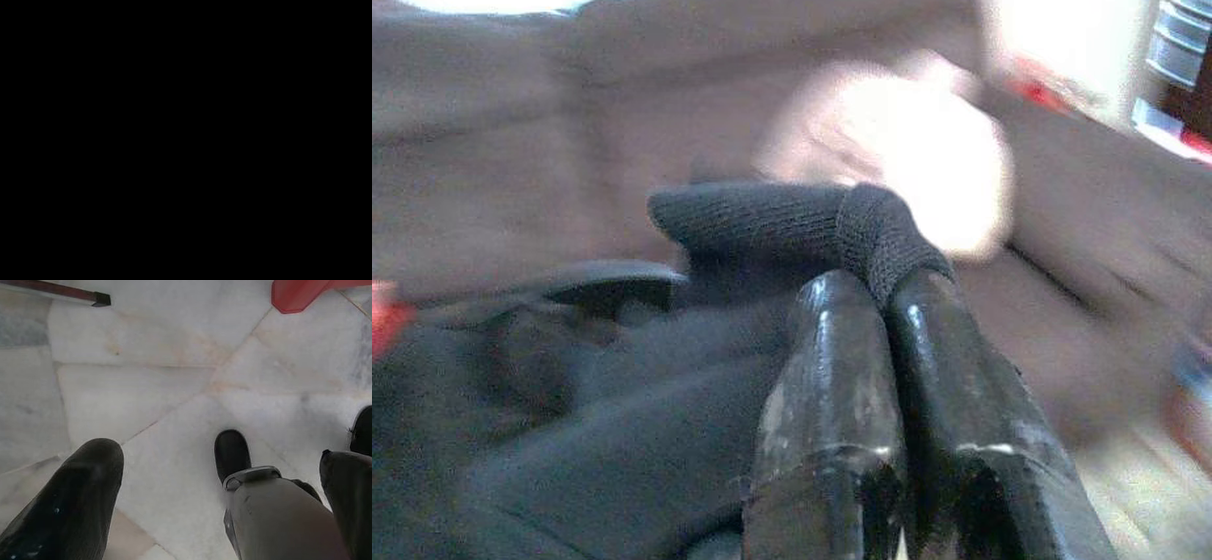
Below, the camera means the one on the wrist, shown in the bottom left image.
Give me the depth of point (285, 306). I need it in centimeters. Point (285, 306) appears at a camera distance of 56.1 cm.
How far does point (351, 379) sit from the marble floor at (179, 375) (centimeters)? The distance from the marble floor at (179, 375) to point (351, 379) is 35.0 cm.
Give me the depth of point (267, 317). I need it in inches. Relative to the camera, point (267, 317) sits at a depth of 23.4 in.
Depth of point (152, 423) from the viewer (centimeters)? From the viewpoint of this photo, point (152, 423) is 63.0 cm away.
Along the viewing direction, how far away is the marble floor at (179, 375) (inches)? The depth of the marble floor at (179, 375) is 24.3 in.
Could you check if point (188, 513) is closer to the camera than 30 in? Yes.
